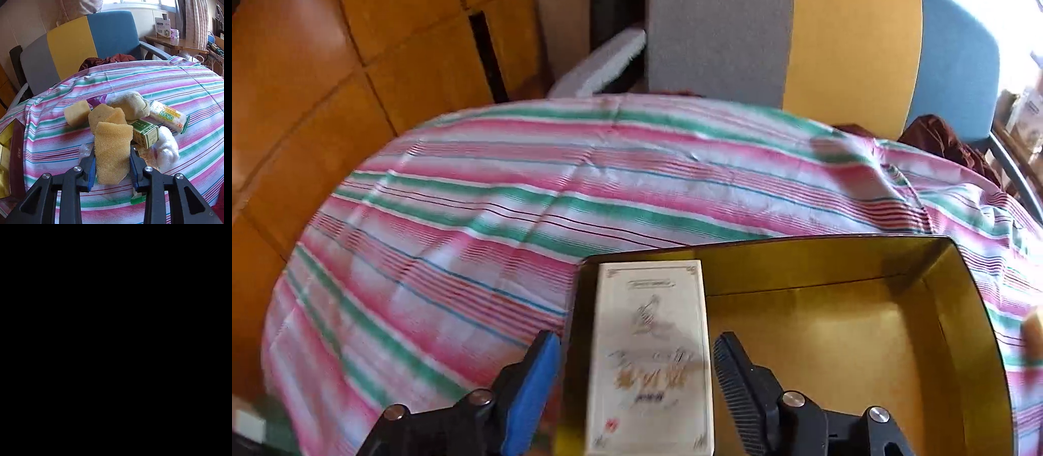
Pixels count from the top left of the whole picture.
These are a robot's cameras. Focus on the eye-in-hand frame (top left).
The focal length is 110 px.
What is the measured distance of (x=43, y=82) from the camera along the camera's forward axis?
843 mm

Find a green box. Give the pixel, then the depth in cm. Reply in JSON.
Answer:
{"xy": [146, 132], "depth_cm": 15.2}

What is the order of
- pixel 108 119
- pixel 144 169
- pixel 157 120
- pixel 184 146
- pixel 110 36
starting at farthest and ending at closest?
pixel 110 36
pixel 157 120
pixel 184 146
pixel 108 119
pixel 144 169

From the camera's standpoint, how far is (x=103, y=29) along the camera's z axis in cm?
66.1

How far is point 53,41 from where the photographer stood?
650 millimetres

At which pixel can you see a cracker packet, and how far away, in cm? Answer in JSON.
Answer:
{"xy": [168, 117], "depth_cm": 20.4}

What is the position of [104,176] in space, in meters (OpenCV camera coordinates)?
(-0.008, 0.061, 0.087)

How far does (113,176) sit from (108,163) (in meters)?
0.015

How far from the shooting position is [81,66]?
0.590 m

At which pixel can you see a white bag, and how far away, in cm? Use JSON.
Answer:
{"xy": [166, 148], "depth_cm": 14.7}

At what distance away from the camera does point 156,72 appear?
0.368 metres

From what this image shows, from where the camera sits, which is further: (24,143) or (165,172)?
(24,143)

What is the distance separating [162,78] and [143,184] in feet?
1.201

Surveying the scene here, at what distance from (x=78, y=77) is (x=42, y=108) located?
201 mm

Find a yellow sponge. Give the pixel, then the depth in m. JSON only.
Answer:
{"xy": [113, 148], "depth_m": 0.097}

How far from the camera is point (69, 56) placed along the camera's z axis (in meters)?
0.749

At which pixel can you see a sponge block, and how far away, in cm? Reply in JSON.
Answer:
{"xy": [77, 114], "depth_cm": 24.1}

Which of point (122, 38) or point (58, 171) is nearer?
point (58, 171)

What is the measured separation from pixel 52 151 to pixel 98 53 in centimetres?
80.7

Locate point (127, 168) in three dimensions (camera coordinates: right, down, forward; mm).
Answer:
(15, 55, 93)

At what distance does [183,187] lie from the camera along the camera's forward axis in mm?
44

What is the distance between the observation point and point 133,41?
2.418 ft
